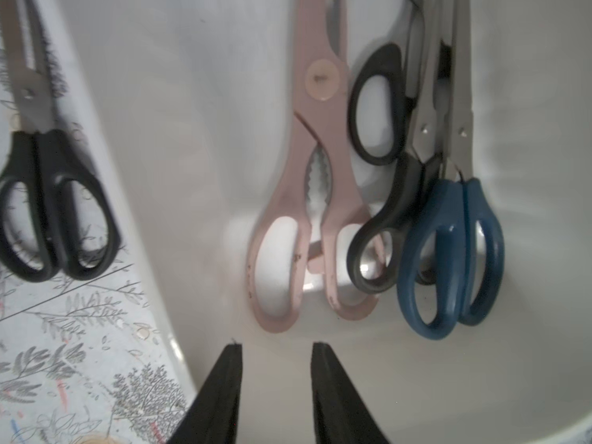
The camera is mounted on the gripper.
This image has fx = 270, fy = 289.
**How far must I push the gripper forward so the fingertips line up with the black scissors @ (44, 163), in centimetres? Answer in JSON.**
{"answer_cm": 6.4}

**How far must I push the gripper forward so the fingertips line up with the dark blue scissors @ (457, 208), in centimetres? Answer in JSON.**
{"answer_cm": 4.6}

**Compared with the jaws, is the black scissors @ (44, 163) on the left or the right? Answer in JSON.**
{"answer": "left"}

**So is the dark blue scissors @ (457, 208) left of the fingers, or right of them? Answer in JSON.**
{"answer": "right"}

